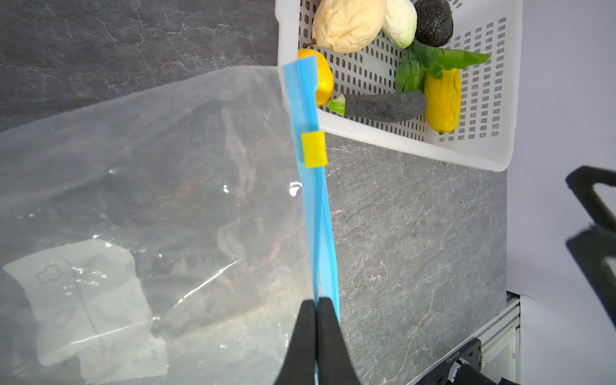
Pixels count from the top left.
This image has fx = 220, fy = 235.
Range to the zip-top bag at column 167, row 183? Measure in inches. Reply in plain English. Answer: The z-distance from the camera to the zip-top bag at column 167, row 183 is 8.0 in.
What's the distance to the zipper at column 310, row 200 from the camera position? Measure in inches. Reply in plain English. Answer: The zipper at column 310, row 200 is at a depth of 3.7 in.
Distance of the yellow slider at column 313, row 149 from the lens? Measure in inches. Reply in plain English. Answer: In camera coordinates, the yellow slider at column 313, row 149 has a depth of 3.5 in.
Camera distance of the surface at column 172, row 133? Measure in inches. Reply in plain English. Answer: By my estimate, the surface at column 172, row 133 is 8.0 in from the camera.
Estimate how far from the lens the surface at column 74, row 65 is. Measure in inches. Reply in plain English. Answer: The distance between the lens and the surface at column 74, row 65 is 6.8 in.
What's the z-distance of the surface at column 523, row 106 from the camera? Measure in inches. Reply in plain English. Answer: From the lens, the surface at column 523, row 106 is about 20.8 in away.
Report the depth value at the surface at column 373, row 372. Measure in inches. Reply in plain English. Answer: Looking through the camera, the surface at column 373, row 372 is about 13.2 in away.
